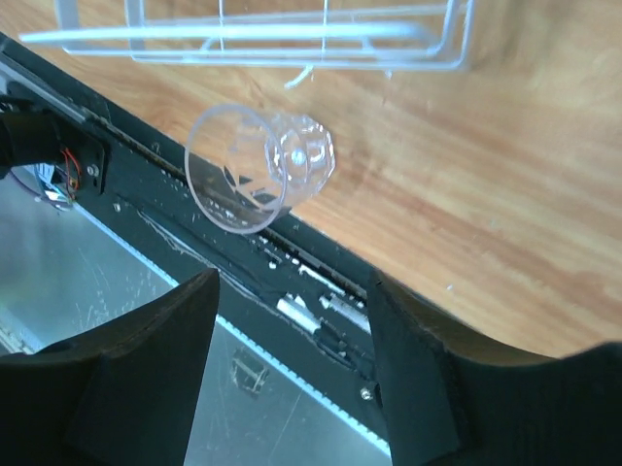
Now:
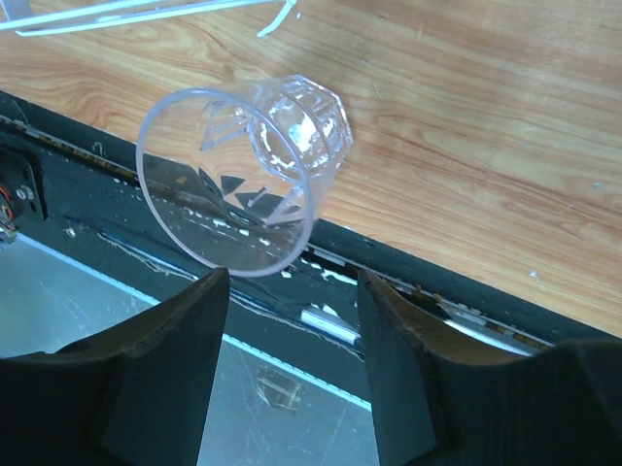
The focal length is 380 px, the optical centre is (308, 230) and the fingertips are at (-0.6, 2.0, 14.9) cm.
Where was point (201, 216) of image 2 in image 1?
[218, 206]
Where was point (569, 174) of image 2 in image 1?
[475, 211]
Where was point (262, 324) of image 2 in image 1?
[246, 306]
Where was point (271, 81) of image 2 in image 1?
[287, 115]
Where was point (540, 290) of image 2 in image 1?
[455, 302]
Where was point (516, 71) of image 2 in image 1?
[444, 135]
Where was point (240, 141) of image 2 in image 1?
[257, 152]
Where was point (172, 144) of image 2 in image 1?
[210, 146]
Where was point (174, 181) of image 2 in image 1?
[205, 178]
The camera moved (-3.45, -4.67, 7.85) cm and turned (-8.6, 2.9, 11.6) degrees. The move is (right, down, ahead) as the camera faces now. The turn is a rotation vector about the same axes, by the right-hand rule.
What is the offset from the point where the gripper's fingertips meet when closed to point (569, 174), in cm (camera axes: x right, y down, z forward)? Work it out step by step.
Match in image 1: (475, 211)
Lens distortion: small
With the camera's turn undone = (475, 211) rotated by (8.6, -2.9, -11.6) degrees = (444, 123)
Parallax in x = 444 - 569 = -125 px
Pixels from centre = 444 - 308 = 136 px
Depth = (focal length · move right - pixels from centre · move ahead) / parallax = (380 · (-3.45) - 136 · 7.85) / (-125) = (-1311 - 1067.6) / (-125) = -2378.6 / (-125) = 19.0 cm
Right of the camera ≈ 13.2 cm
Down from the camera ≈ -2.9 cm
Offset = (right, down, depth) - fingertips = (13.2, -2.9, 19.0) - (-0.6, 2.0, 14.9) = (13.8, -4.9, 4.1) cm
Would closing now pinch that exact spot? no
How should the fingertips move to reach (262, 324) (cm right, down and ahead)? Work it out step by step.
Match in image 1: (246, 306)
Lens distortion: small
With the camera's turn undone = (246, 306) rotated by (8.6, -2.9, -11.6) degrees = (238, 261)
Parallax in y = 261 - 324 = -63 px
Pixels from centre = 261 - 230 = 31 px
Depth = (focal length · move down - pixels from centre · move ahead) / parallax = (380 · (-4.67) - 31 · 7.85) / (-63) = (-1774.6 - 243.35) / (-63) = -2017.95 / (-63) = 32.0 cm
Right of the camera = (x - centre x) · depth / focal length = (262 - 308) · 32.0 / 380 = -3.9 cm
Down from the camera = (y - centre y) · depth / focal length = (324 - 230) · 32.0 / 380 = 7.9 cm
Offset = (right, down, depth) - fingertips = (-3.9, 7.9, 32.0) - (-0.6, 2.0, 14.9) = (-3.3, 5.9, 17.1) cm
Would closing now pinch that exact spot? no
